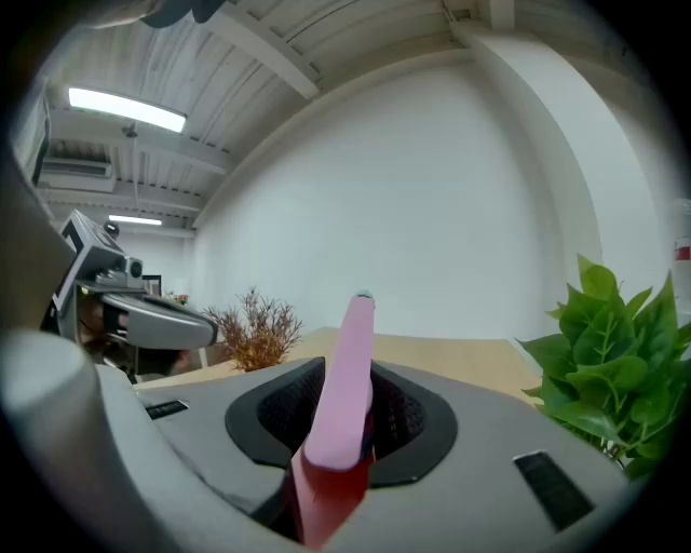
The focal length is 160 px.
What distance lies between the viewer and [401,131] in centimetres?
77.5

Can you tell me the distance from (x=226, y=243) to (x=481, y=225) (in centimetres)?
264.8

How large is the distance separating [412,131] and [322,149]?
68.0 cm

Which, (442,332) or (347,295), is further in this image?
(347,295)

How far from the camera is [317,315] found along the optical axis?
107.7 centimetres

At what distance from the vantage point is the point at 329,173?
1033mm

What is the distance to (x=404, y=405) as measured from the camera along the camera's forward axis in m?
0.061

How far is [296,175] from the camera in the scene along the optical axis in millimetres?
1212

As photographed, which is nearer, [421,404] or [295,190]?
[421,404]

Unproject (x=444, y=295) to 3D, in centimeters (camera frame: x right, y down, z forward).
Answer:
(45.6, 9.6, 69.0)

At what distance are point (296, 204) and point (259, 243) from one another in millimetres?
578

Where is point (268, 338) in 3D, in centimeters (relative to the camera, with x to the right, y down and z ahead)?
(-17.2, 14.1, 32.7)

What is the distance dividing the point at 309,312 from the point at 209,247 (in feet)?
8.514

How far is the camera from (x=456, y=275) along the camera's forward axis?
66.5 cm

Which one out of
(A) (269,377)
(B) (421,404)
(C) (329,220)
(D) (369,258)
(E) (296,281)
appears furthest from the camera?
(E) (296,281)

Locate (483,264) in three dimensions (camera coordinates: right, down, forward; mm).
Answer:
(612, -48, 604)

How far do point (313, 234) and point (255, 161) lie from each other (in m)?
1.542

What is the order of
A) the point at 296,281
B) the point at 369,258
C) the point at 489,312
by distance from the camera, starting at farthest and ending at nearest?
1. the point at 296,281
2. the point at 369,258
3. the point at 489,312

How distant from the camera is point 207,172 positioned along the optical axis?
2.248m

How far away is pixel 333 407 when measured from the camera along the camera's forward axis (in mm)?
67

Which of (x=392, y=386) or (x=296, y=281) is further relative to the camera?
(x=296, y=281)

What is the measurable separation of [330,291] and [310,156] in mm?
1091

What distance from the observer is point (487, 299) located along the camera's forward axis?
59.0 centimetres
